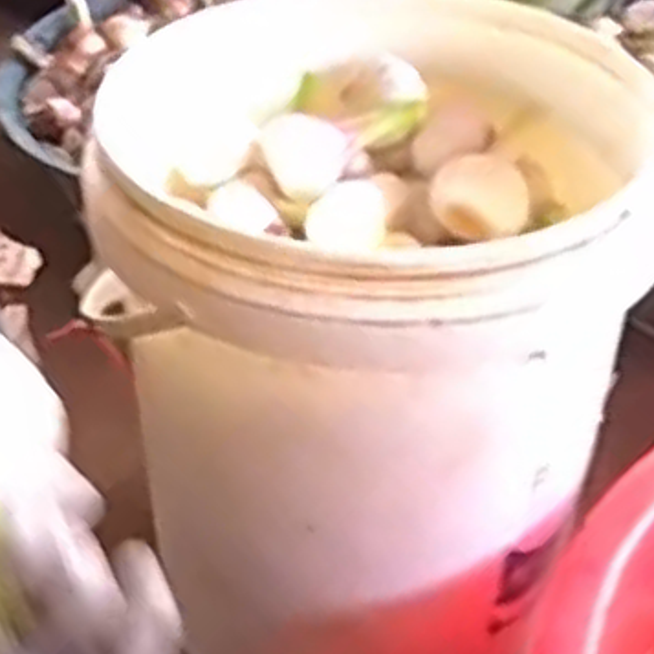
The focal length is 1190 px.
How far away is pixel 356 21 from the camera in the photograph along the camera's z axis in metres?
0.760

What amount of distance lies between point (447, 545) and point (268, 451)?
0.391 feet

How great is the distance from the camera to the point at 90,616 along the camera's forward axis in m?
0.310

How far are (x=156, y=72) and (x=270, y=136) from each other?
8.2 centimetres

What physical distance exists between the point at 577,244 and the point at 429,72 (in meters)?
0.247

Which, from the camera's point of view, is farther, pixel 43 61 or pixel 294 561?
pixel 43 61

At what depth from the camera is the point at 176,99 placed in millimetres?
728

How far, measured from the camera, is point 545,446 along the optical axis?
668mm

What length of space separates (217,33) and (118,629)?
0.486 meters

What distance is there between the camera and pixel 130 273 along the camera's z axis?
0.586m

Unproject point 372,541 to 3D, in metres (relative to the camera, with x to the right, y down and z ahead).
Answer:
(0.023, 0.113, 0.654)

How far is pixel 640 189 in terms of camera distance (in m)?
0.587

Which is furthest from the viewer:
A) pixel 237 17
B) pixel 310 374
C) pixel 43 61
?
pixel 43 61

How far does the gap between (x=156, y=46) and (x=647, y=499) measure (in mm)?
387

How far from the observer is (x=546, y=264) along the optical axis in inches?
21.99

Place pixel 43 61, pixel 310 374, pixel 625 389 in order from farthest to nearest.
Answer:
1. pixel 43 61
2. pixel 625 389
3. pixel 310 374

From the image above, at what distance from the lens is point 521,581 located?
2.401 ft

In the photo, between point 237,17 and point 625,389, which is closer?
point 237,17

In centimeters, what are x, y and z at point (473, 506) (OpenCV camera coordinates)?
(7.6, 9.4, 65.8)

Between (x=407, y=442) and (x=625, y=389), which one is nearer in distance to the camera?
(x=407, y=442)

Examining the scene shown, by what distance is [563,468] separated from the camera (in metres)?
0.697

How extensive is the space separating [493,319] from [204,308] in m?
0.135

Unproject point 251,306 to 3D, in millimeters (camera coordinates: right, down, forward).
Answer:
(-35, -10, 560)
